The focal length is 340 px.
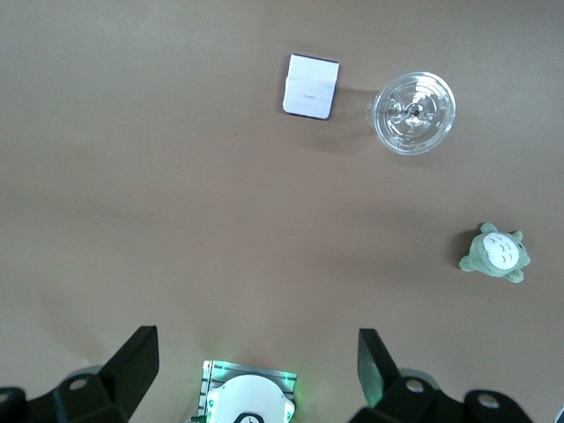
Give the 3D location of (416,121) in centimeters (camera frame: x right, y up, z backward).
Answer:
(16.2, 11.2, -41.5)

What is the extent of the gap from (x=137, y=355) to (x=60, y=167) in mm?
578

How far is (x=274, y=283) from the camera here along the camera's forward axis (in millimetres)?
646

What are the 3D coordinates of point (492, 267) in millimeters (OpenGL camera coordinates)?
(341, -90, -555)

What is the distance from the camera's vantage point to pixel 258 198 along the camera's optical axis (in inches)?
23.42

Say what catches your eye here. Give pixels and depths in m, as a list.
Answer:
- grey-green plush [496, 254]: 0.551 m
- phone [310, 85]: 0.526 m
- cup [414, 112]: 0.413 m

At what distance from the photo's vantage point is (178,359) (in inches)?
27.81

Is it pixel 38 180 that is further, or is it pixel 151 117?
pixel 38 180

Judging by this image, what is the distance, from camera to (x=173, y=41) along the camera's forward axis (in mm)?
521

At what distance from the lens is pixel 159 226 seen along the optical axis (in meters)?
0.614

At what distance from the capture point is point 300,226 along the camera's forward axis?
61.0 centimetres

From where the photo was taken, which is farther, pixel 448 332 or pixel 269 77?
pixel 448 332

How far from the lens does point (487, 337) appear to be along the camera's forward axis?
0.674m

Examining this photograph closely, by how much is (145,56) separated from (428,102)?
0.423 m

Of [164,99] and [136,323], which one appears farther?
[136,323]

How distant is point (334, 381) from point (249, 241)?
36.1 cm

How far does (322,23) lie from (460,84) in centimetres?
23.5

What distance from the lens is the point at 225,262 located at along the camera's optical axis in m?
0.634
